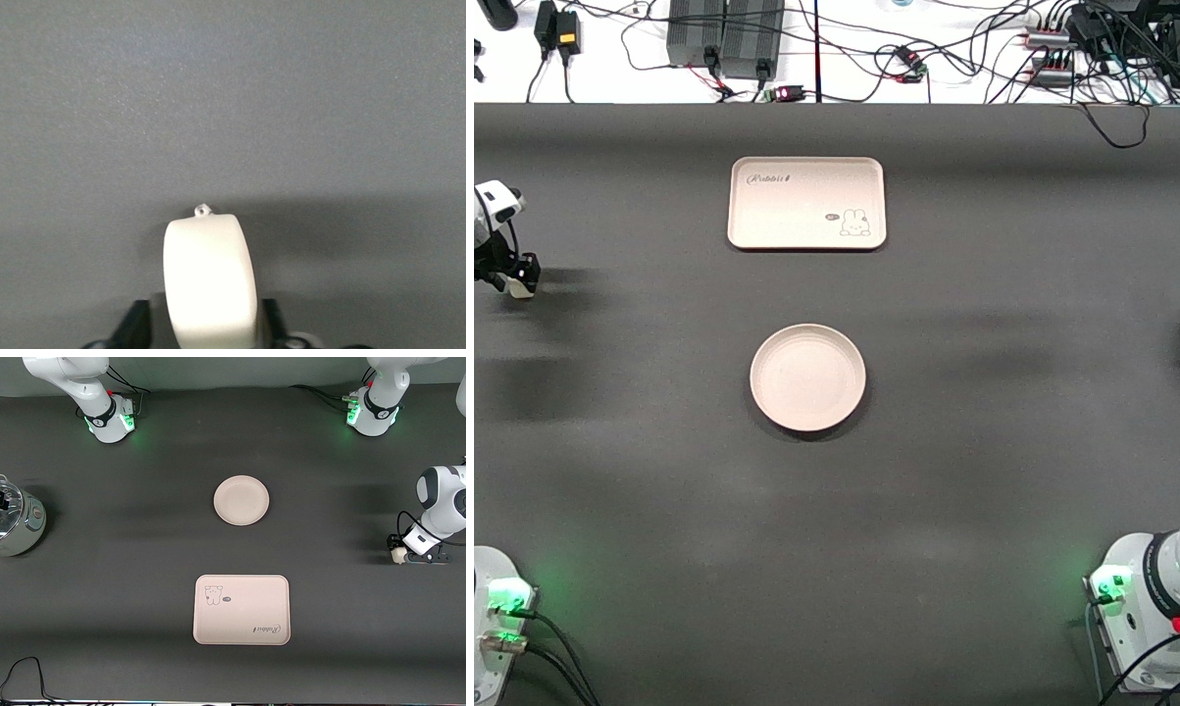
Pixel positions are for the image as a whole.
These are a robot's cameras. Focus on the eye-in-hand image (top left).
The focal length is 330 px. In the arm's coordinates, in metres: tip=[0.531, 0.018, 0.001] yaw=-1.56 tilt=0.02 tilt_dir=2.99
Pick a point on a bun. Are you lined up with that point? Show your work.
Bun: at (210, 284)
Where the gripper would land: (206, 330)
Gap right in the image ≈ 0.005 m
Gap up in the image ≈ 0.037 m
Image right, in the arm's axes = (cos(yaw), sin(yaw)) = (cos(-1.56), sin(-1.56)) = (0.011, -1.000)
Image up, in the arm's axes = (-sin(yaw), cos(yaw)) = (1.000, 0.011)
Move = gap right × image right + gap up × image up = 0.005 × (0.011, -1.000) + 0.037 × (1.000, 0.011) = (0.037, -0.005) m
Target = tip + move = (0.531, 0.018) + (0.037, -0.005) = (0.568, 0.013) m
Distance to move = √(0.037² + (-0.005)²) = 0.037 m
Lined up (within 0.02 m)? 0.037 ≥ 0.02, so no
